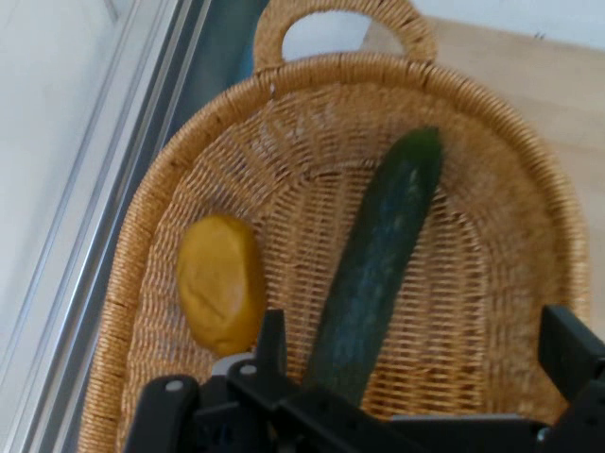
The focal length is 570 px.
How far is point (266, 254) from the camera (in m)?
0.400
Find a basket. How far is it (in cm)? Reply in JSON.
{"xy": [285, 170], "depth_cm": 40.6}
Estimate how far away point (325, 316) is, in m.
0.333
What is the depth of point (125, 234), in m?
0.359
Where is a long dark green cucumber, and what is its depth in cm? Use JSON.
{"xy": [378, 256], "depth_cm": 33.5}
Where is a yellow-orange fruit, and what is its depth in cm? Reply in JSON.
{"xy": [219, 284], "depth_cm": 34.7}
